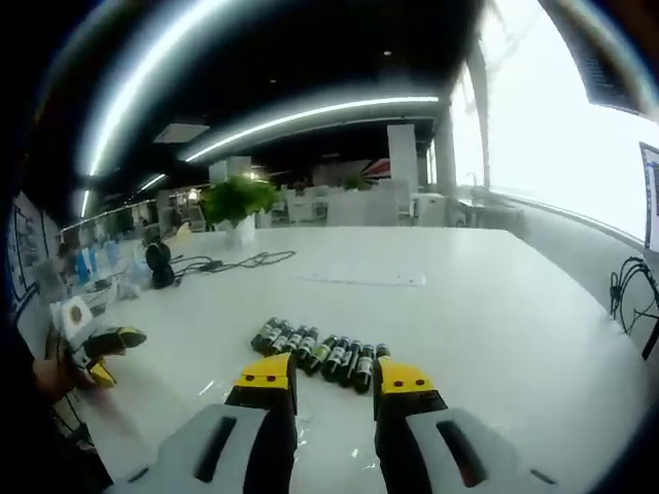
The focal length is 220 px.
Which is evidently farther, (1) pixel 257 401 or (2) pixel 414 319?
(2) pixel 414 319

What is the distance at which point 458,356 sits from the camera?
0.234m

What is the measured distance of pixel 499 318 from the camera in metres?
0.285

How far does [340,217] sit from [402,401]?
1.319 m

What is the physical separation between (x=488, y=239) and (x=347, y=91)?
359.7 cm

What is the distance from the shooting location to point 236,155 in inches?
192.18

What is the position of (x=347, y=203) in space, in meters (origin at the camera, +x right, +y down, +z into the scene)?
(0.038, -0.315, 1.355)

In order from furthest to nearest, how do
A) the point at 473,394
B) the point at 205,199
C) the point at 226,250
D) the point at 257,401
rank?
the point at 226,250
the point at 205,199
the point at 473,394
the point at 257,401

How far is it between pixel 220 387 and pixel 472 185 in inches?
114.85

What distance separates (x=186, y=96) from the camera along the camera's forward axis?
2.001 meters

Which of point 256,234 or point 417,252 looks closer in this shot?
point 417,252

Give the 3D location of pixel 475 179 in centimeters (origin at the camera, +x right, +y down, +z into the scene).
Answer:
(160.6, -88.5, 216.1)

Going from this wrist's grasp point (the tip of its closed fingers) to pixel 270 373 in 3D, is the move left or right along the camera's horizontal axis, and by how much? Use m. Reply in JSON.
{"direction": "left", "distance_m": 0.042}

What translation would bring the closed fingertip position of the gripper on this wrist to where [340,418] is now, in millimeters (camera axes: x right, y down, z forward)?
(-12, 112, 47)

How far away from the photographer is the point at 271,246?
85.2 centimetres

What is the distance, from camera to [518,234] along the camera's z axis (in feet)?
3.947

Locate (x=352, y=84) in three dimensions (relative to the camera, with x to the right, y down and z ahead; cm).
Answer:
(18.4, -277.1, 280.6)

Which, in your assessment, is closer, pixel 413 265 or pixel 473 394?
pixel 473 394

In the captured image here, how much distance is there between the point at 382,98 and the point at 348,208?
10.730 feet

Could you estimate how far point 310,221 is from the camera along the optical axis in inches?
170.37

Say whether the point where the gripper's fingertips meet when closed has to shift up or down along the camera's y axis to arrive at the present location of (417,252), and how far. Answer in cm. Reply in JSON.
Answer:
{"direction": "up", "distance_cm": 5.7}

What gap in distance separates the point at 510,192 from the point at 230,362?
1988mm

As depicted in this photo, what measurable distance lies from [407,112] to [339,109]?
4.841 feet

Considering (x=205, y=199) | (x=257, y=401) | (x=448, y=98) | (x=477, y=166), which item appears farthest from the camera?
(x=448, y=98)

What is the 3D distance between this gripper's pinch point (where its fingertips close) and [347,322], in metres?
0.223

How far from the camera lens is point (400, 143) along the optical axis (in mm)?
4207

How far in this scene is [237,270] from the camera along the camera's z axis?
62.1 cm
